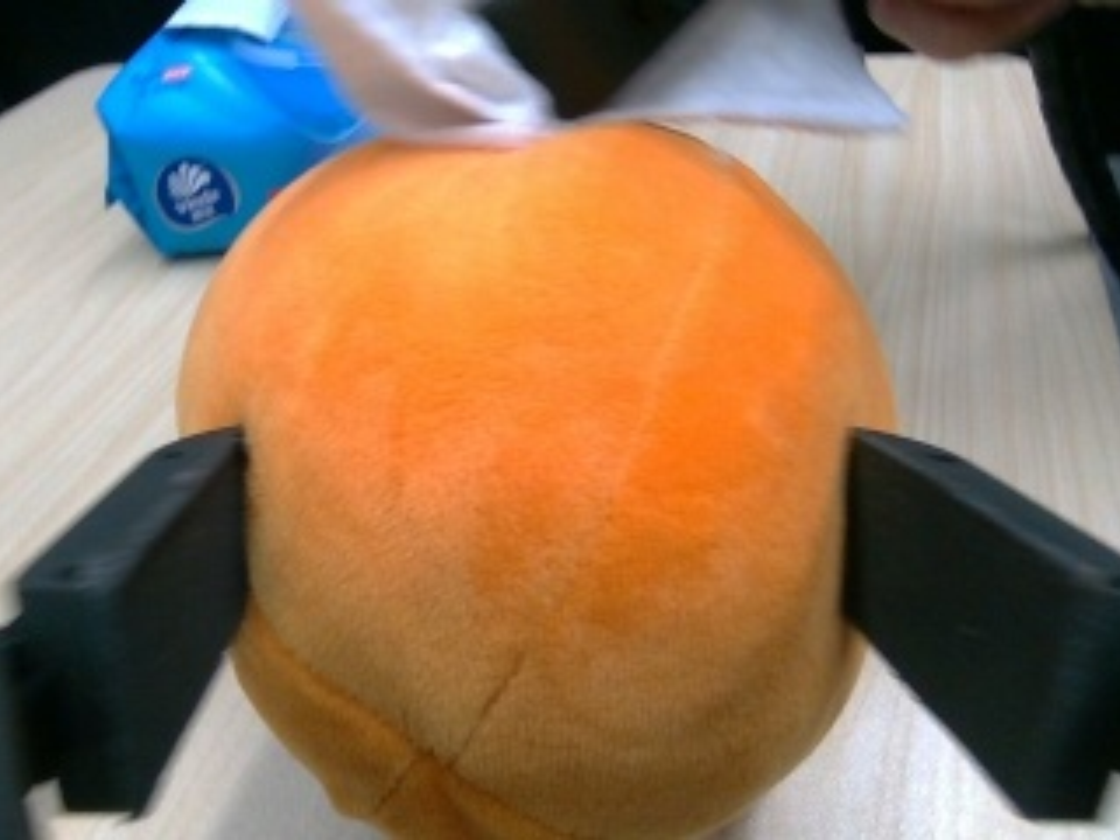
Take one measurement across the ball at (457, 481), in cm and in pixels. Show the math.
Actual span ≈ 6.8 cm
Opposite edges: (250, 481), (841, 481)
Span in pixels = 841 - 250 = 591 px
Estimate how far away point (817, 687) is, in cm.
8.5
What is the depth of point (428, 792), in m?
0.08
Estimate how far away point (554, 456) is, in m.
0.07
